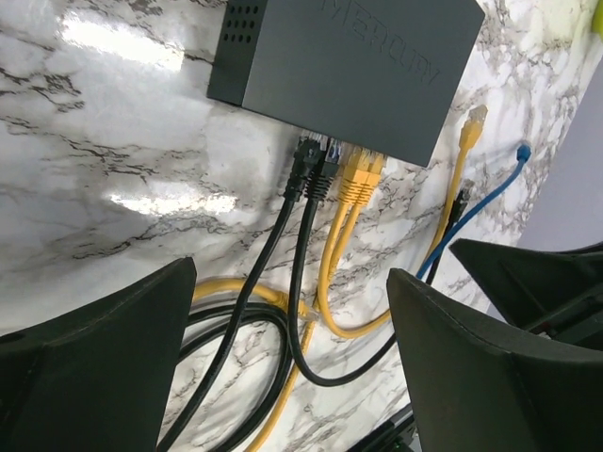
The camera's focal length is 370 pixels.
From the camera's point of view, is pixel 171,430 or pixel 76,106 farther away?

Pixel 171,430

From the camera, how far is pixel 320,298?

9.9 in

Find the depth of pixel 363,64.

6.6 in

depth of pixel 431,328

3.9 in

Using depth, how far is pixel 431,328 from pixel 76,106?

5.1 in

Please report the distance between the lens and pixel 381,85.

7.2 in

